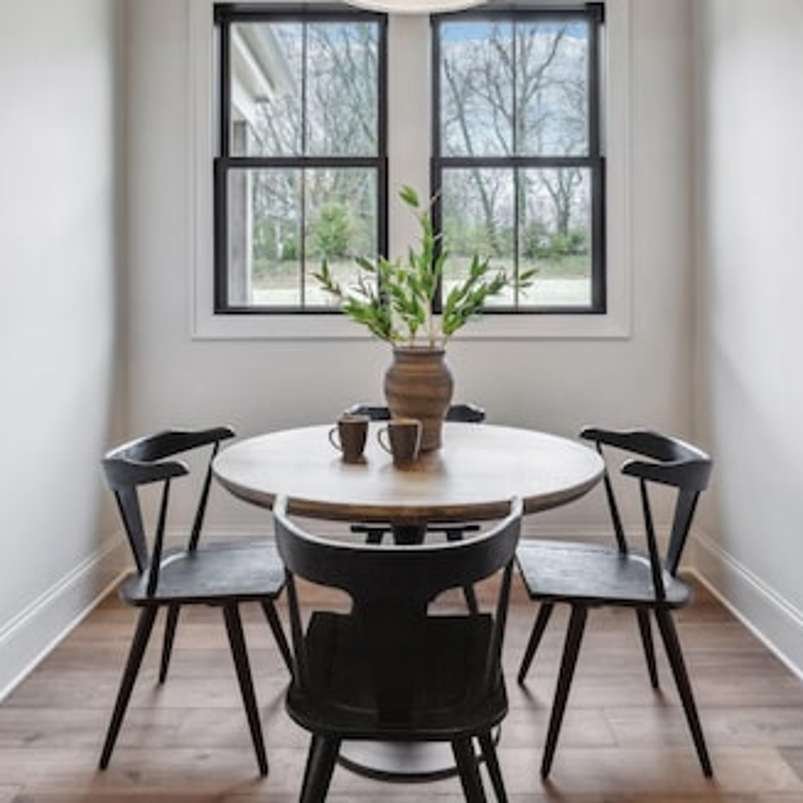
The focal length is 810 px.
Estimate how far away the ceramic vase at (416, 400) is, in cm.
204.3
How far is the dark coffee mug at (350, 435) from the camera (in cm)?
195.1
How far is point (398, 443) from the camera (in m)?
1.874
